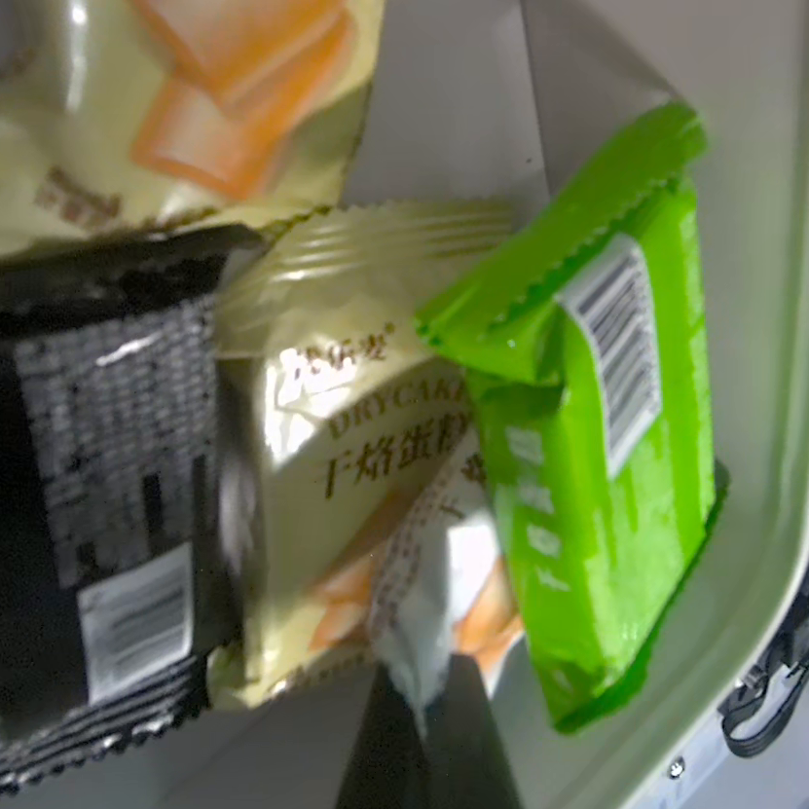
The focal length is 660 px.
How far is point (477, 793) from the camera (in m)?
0.07
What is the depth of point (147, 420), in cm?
7.8
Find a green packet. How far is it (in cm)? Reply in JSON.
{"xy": [569, 325], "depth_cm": 8.6}
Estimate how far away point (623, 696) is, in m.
0.12
